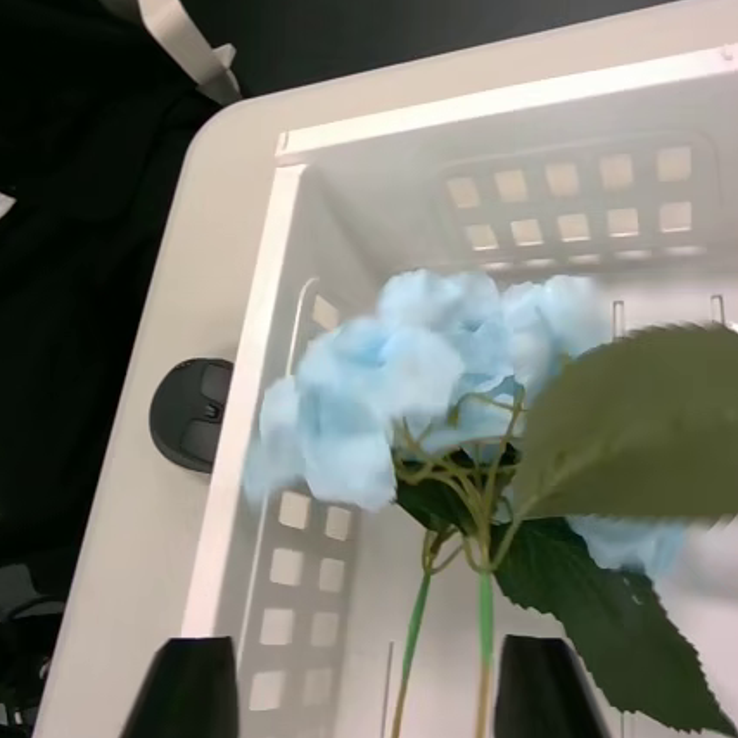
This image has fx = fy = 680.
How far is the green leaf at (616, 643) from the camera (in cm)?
25.4
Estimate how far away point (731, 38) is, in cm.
40.8
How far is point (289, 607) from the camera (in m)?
0.307
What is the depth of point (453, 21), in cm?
147.2
